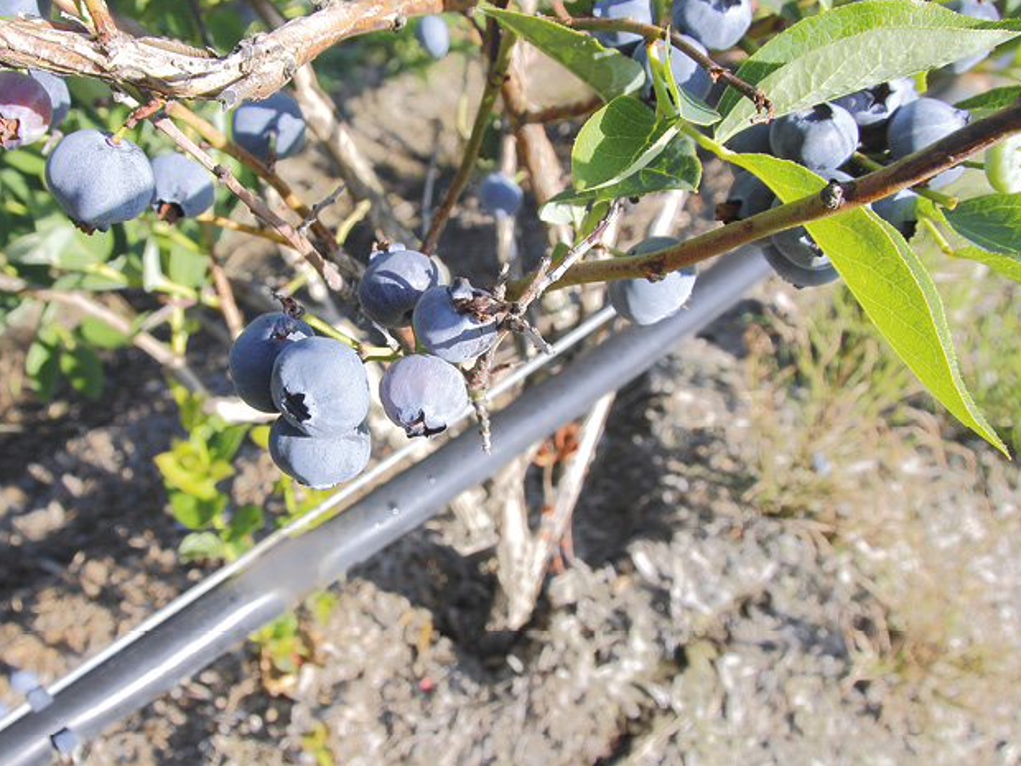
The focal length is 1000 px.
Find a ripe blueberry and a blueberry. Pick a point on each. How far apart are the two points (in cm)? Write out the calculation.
Ripe blueberry: pixel (99, 178), depth ≈ 15.5 cm
Blueberry: pixel (802, 252), depth ≈ 15.4 cm
Offset in the image plane ≈ 10.9 cm
Depth offset = 15.5 − 15.4 = 0.1 cm
Total distance = √(offset in the image plane² + depth offset²) = √(10.9² + 0.1²) = 10.9 cm
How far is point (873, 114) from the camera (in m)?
0.17
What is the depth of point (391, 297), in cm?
15.5
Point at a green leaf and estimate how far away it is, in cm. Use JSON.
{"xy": [857, 55], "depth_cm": 12.6}
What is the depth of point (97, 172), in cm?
15.5
